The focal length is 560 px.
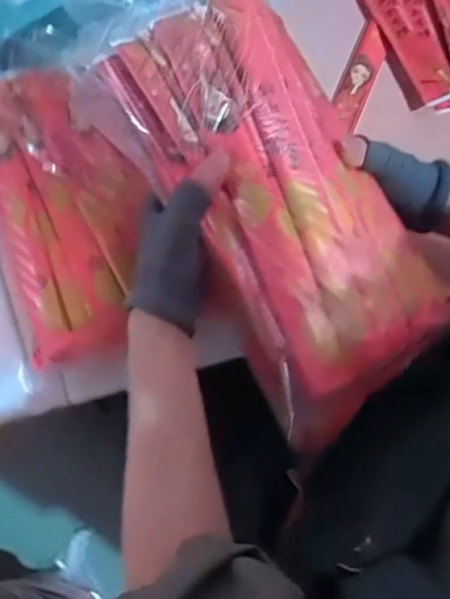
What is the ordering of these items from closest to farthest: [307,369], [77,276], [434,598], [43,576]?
[434,598]
[307,369]
[77,276]
[43,576]

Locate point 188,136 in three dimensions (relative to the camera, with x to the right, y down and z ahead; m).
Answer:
(-0.025, -0.110, 0.372)

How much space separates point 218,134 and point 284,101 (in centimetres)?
4.8

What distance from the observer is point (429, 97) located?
1.743ft

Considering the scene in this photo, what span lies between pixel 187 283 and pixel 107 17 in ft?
0.63

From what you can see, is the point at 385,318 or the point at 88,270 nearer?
the point at 385,318

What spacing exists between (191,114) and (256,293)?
0.13 m

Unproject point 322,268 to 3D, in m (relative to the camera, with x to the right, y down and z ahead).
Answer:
(0.062, -0.019, 0.351)

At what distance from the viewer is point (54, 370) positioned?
47.1 centimetres

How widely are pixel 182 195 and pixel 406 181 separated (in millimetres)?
175

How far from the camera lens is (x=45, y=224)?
1.566 feet

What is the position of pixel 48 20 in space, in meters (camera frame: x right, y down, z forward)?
(-0.168, -0.267, 0.517)

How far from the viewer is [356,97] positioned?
0.54 m

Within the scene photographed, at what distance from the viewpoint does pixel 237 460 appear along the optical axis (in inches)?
19.91

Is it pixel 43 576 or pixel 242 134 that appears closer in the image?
pixel 242 134

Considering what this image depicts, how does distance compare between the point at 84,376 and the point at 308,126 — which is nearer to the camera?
the point at 308,126

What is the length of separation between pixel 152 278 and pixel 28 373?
194mm

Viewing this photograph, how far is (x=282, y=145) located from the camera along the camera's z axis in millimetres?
363

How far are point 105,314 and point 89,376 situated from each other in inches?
2.37

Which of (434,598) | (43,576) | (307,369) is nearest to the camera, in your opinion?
(434,598)

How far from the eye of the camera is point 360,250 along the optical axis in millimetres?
363

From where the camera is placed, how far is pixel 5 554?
904mm

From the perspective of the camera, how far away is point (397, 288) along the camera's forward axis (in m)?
0.37
